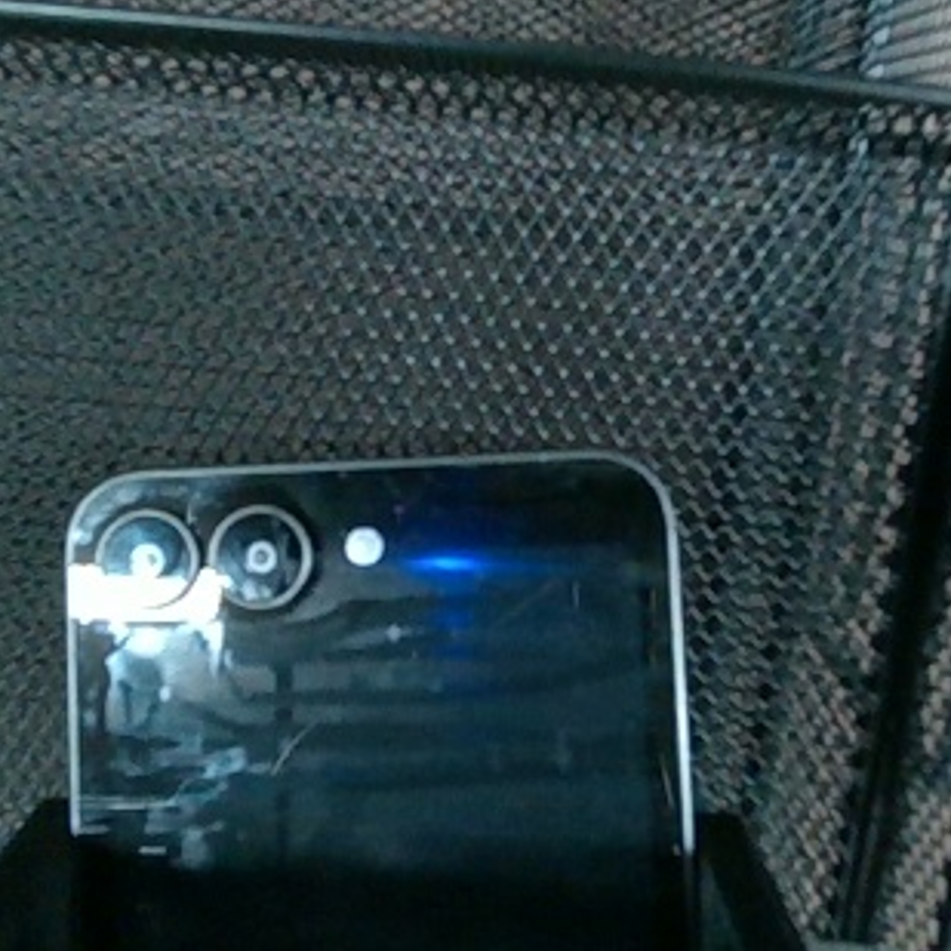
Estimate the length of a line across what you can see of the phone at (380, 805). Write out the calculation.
Physical span ≈ 7.5 cm
Edges: (72, 811), (690, 799)
Apparent span = √((690 - 72)² + (811 - 799)²) = 618 px
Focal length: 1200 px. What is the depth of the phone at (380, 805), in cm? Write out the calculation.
Depth = focal length · physical span / apparent span = 1200 · 7.5 / 618 = 14.6 cm
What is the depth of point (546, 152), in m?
0.27
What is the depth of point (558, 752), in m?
0.14
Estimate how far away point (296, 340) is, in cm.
28.2
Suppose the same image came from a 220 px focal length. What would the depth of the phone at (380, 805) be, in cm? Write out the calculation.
Depth = focal length · physical span / apparent span = 220 · 7.5 / 618 = 2.7 cm
